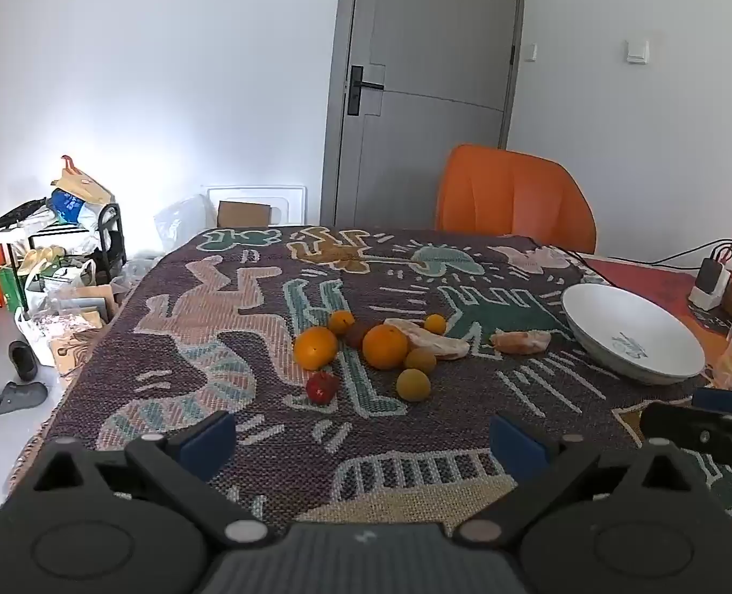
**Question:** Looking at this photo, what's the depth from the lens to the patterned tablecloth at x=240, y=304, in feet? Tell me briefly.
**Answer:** 1.4 ft or so.

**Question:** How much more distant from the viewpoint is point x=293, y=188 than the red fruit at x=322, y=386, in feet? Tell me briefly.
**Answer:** Roughly 4.9 ft farther from the camera.

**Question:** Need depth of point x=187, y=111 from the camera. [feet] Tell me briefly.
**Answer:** The camera is 5.1 ft from point x=187, y=111.

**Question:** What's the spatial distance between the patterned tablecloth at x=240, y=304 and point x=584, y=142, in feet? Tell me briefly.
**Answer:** 4.7 ft

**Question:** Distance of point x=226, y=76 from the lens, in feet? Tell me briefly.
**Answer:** Somewhere near 4.9 ft.

